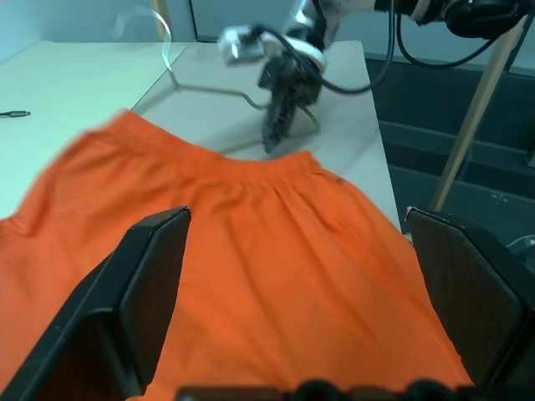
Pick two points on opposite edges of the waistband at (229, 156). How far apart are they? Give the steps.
True span ≈ 22.8 cm
Edges: (103, 129), (303, 173)
Span in pixels = √((303 − 103)² + (173 − 129)²) = 205 px
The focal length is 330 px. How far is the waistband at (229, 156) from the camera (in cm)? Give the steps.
Depth = focal length × true span ÷ span in pixels = 330 × 22.8 ÷ 205 = 36.7 cm
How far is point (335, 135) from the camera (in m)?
0.449
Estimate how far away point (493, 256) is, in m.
0.070
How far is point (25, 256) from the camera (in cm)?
29.2
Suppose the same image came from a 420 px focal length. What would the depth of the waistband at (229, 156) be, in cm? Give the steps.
Depth = focal length × true span ÷ span in pixels = 420 × 22.8 ÷ 205 = 46.7 cm
